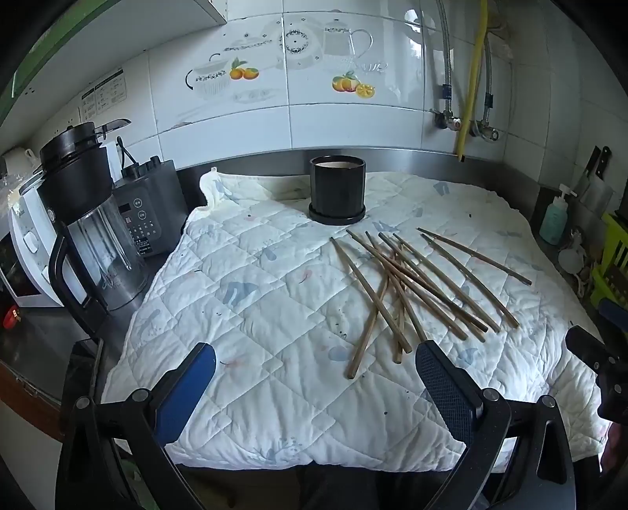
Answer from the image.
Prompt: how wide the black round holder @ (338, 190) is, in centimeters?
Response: 10.0 cm

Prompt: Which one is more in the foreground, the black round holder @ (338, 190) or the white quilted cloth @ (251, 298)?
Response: the white quilted cloth

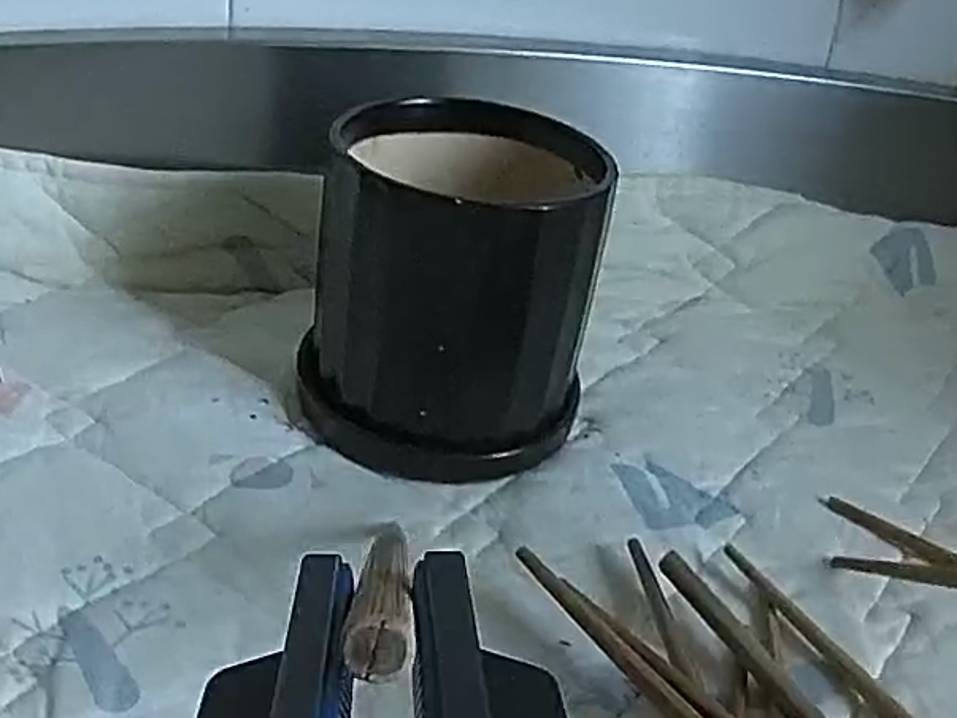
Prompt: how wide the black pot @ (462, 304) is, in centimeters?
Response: 9.9 cm

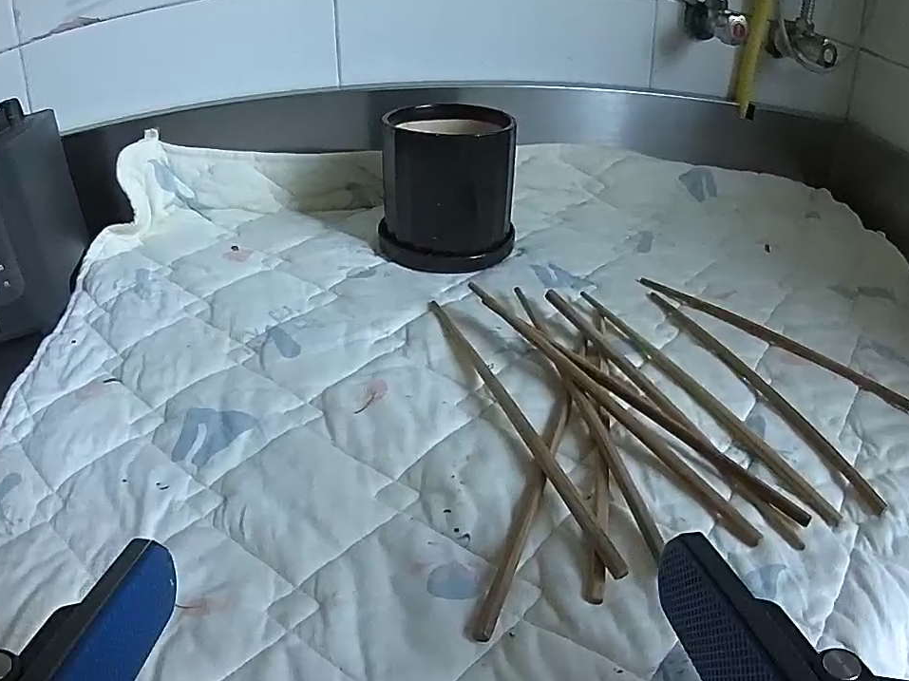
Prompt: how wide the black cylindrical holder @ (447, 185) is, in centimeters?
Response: 10.0 cm

